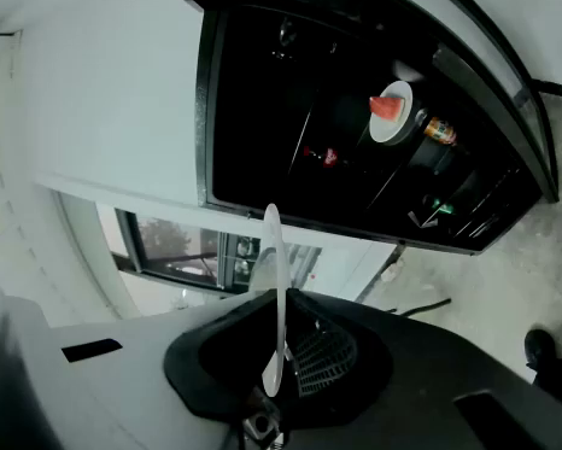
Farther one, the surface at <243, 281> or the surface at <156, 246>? Looks like the surface at <243, 281>.
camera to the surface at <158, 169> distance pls Roughly 26.9 inches.
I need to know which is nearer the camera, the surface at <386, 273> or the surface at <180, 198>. That would be the surface at <180, 198>.
